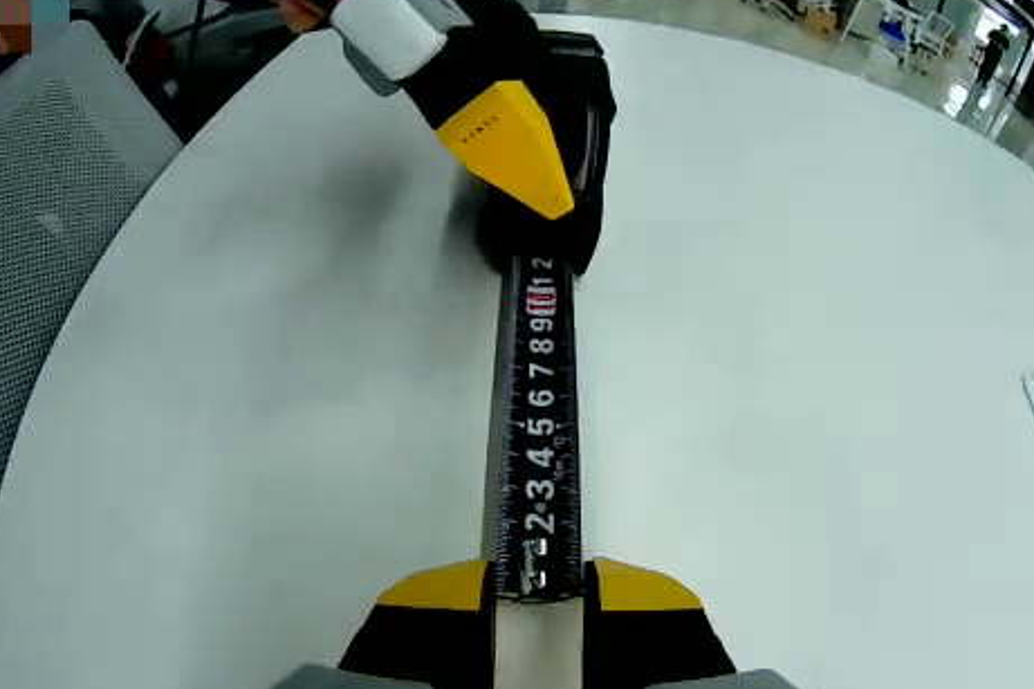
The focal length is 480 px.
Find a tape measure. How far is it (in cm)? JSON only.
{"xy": [534, 526], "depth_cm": 11.7}
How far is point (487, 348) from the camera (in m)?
0.170
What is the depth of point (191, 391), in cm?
14.6
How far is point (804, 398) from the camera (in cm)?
15.5
